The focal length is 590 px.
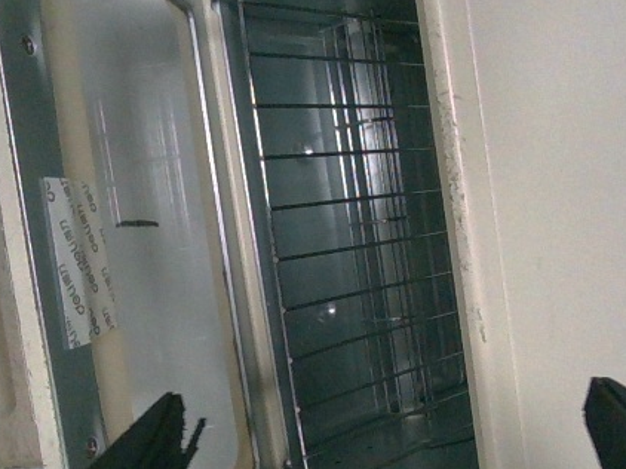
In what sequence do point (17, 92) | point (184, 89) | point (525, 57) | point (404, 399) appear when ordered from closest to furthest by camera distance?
1. point (17, 92)
2. point (525, 57)
3. point (184, 89)
4. point (404, 399)

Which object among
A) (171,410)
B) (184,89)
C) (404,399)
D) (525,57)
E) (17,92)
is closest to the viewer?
(171,410)

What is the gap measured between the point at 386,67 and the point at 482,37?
0.196 m

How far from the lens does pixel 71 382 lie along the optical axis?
170 millimetres

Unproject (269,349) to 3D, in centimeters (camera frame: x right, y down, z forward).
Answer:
(-2.4, 6.3, 32.0)

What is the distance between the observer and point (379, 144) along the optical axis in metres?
0.387

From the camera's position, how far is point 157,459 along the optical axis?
0.271 feet

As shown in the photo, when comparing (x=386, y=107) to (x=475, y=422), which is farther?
(x=386, y=107)

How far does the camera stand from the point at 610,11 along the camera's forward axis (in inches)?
9.70

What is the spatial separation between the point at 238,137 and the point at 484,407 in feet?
0.651

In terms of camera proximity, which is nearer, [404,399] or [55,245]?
[55,245]

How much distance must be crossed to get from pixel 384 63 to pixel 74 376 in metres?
0.286

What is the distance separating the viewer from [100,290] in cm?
18.7

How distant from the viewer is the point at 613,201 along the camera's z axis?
23.6 cm

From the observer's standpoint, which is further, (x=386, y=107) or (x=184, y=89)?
(x=386, y=107)

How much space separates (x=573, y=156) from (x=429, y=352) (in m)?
0.212

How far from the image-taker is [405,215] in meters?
0.393

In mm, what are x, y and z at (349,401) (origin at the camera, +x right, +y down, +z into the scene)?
(23, 104, 363)

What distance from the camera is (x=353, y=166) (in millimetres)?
381

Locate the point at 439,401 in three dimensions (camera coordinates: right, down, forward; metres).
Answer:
(0.085, 0.112, 0.391)

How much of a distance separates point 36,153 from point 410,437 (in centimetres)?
27.2

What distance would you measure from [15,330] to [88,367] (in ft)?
0.076

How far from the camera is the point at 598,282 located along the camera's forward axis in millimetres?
225
